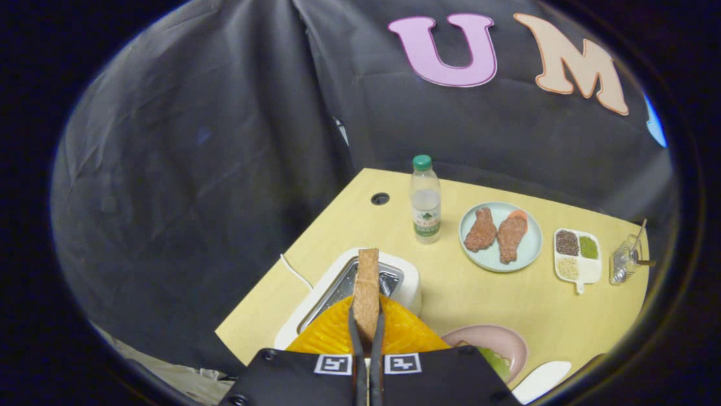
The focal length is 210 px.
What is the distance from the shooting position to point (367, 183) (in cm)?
71.1

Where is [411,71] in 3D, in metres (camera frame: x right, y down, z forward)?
(0.136, -0.427, 0.479)

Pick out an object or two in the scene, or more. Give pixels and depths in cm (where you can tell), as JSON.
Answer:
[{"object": "pale blue plate", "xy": [529, 251], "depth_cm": 35.0}, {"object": "pale wooden counter", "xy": [468, 296], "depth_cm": 33.3}, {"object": "clear green-capped water bottle", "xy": [426, 199]}, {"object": "white divided dish", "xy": [592, 269]}, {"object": "leafy greens", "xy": [495, 361]}, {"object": "white toaster", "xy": [403, 276], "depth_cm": 24.3}]

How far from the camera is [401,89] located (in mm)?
543

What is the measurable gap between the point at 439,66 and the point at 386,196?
46.5cm

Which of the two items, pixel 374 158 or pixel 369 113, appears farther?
pixel 374 158

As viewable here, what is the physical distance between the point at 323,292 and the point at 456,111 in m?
0.594

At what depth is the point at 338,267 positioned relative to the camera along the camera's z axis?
0.282m

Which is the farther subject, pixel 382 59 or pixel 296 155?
pixel 296 155

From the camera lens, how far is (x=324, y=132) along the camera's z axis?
2.392ft

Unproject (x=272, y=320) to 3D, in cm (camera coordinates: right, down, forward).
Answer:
(-19.4, 28.6, 36.7)

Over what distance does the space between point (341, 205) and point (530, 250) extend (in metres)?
0.540

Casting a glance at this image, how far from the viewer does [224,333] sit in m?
0.335

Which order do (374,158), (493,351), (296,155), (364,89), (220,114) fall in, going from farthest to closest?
(374,158)
(296,155)
(364,89)
(220,114)
(493,351)

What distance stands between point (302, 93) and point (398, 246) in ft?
2.051

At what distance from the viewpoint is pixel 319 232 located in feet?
1.884

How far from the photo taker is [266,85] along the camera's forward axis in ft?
1.729

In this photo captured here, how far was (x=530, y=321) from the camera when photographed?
0.769ft
